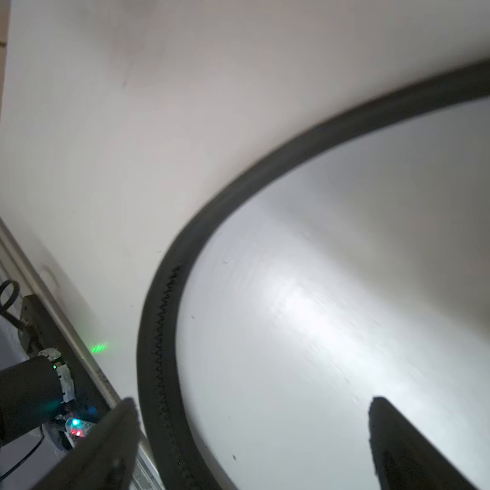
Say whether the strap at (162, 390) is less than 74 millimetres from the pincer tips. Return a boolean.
false
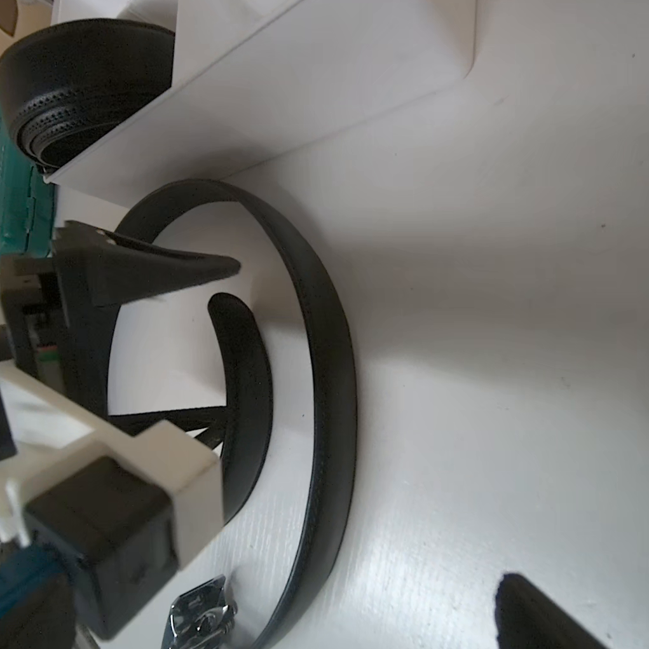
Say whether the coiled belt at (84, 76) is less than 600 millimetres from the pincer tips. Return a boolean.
true
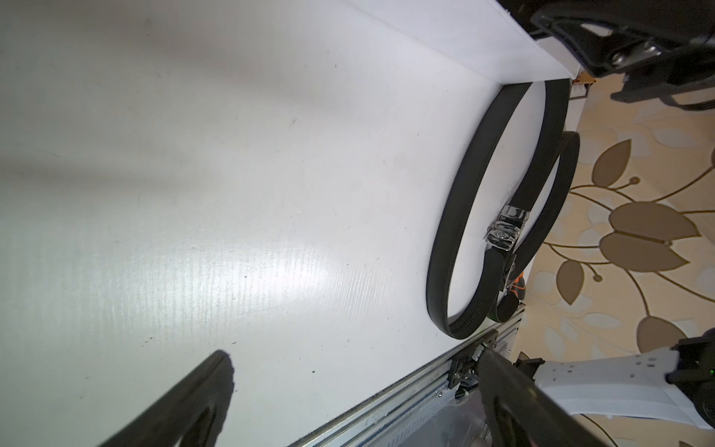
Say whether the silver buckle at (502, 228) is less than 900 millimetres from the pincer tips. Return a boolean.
true
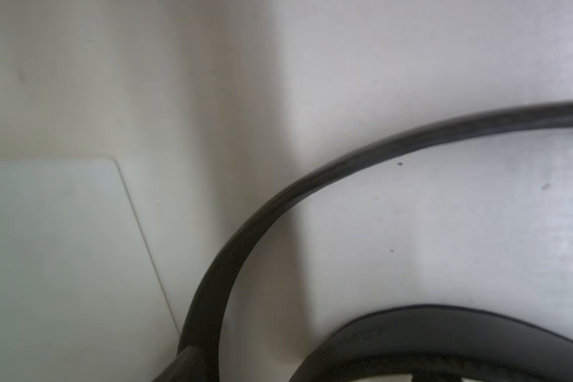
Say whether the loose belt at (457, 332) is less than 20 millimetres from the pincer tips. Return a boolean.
false
